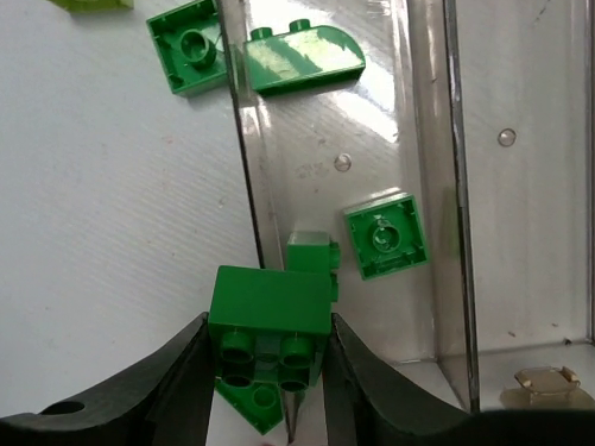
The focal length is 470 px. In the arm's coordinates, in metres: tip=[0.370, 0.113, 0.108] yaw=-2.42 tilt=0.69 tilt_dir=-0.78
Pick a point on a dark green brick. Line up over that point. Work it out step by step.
Dark green brick: at (270, 303)
Going straight down, the gripper lands at: (270, 324)
Gap right in the image ~ 0.003 m
Gap up in the image ~ 0.014 m
Image right, in the arm's axes = (cos(yaw), sin(yaw)) = (cos(-2.42), sin(-2.42)) = (-0.751, -0.661)
Image up, in the arm's axes = (-sin(yaw), cos(yaw)) = (0.661, -0.751)
Move = gap right * image right + gap up * image up = 0.003 * (-0.751, -0.661) + 0.014 * (0.661, -0.751) = (0.007, -0.012) m
New position = tip + move = (0.370, 0.113) + (0.007, -0.012) = (0.377, 0.101) m
Distance to move = sqrt(0.007**2 + (-0.012)**2) = 0.014 m
Already lined up (within 0.02 m)? 0.014 < 0.02, so yes
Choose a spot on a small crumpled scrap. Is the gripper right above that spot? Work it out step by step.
Small crumpled scrap: at (545, 384)
Going straight down, the gripper lands at: (270, 324)
Gap right in the image ~ 0.121 m
Gap up in the image ~ -0.045 m
Image right, in the arm's axes = (cos(yaw), sin(yaw)) = (cos(-2.42), sin(-2.42)) = (-0.751, -0.661)
Image up, in the arm's axes = (-sin(yaw), cos(yaw)) = (0.661, -0.751)
Move = gap right * image right + gap up * image up = 0.121 * (-0.751, -0.661) + (-0.045) * (0.661, -0.751) = (-0.121, -0.046) m
New position = tip + move = (0.370, 0.113) + (-0.121, -0.046) = (0.249, 0.067) m
Distance to move = sqrt((-0.121)**2 + (-0.046)**2) = 0.129 m
Lined up (within 0.02 m)? 0.129 >= 0.02, so no
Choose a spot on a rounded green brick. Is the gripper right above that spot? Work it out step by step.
Rounded green brick: at (299, 62)
Going straight down, the gripper lands at: (270, 324)
Gap right in the image ~ 0.006 m
Gap up in the image ~ 0.092 m
Image right, in the arm's axes = (cos(yaw), sin(yaw)) = (cos(-2.42), sin(-2.42)) = (-0.751, -0.661)
Image up, in the arm's axes = (-sin(yaw), cos(yaw)) = (0.661, -0.751)
Move = gap right * image right + gap up * image up = 0.006 * (-0.751, -0.661) + 0.092 * (0.661, -0.751) = (0.056, -0.073) m
New position = tip + move = (0.370, 0.113) + (0.056, -0.073) = (0.426, 0.040) m
Distance to move = sqrt(0.056**2 + (-0.073)**2) = 0.092 m
Lined up (within 0.02 m)? 0.092 >= 0.02, so no
